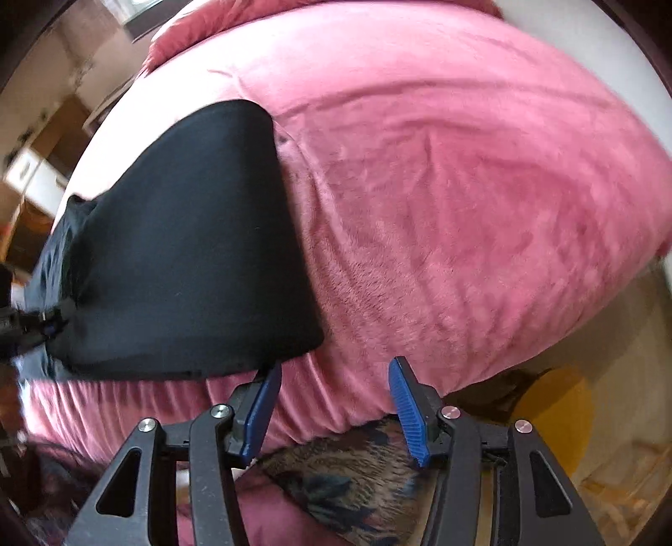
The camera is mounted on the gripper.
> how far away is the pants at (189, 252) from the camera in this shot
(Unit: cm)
About 12.2 cm.
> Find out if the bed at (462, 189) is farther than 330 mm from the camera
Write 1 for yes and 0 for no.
0
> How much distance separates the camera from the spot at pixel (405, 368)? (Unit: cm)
Around 10.0 cm.
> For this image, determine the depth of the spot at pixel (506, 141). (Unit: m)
The depth is 0.152 m.
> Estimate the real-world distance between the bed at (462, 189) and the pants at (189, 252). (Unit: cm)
Somewhere around 16.6 cm.
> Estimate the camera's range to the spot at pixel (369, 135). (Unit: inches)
Depth: 6.5 in.
